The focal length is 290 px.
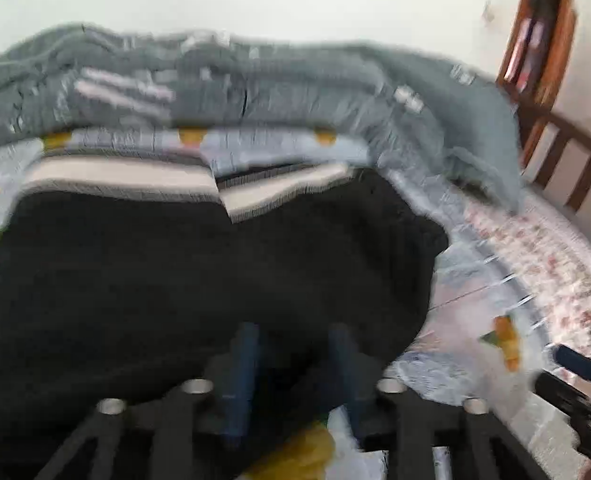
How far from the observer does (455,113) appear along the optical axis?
0.531 m

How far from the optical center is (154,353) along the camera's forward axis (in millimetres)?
129

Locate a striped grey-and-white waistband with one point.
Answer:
[119,182]

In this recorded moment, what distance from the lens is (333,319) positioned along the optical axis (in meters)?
0.190

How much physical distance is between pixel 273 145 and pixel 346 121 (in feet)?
0.497

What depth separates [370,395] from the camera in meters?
0.071

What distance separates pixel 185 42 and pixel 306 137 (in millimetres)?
287

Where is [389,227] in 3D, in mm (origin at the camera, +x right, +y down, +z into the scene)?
(87, -12, 260)

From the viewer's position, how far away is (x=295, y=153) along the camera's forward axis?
47.5 centimetres

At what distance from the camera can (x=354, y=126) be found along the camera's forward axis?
0.524 metres

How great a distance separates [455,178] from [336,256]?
1.552 ft

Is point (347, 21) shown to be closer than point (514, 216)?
No

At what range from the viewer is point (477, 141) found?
1.645 feet

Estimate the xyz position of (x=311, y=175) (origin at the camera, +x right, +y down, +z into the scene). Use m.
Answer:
(0.017, -0.072, 0.319)

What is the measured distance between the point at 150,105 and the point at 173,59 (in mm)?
91

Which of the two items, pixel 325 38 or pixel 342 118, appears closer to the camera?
pixel 342 118

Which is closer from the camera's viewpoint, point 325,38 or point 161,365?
point 161,365

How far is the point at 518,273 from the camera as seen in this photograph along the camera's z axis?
32.4 centimetres
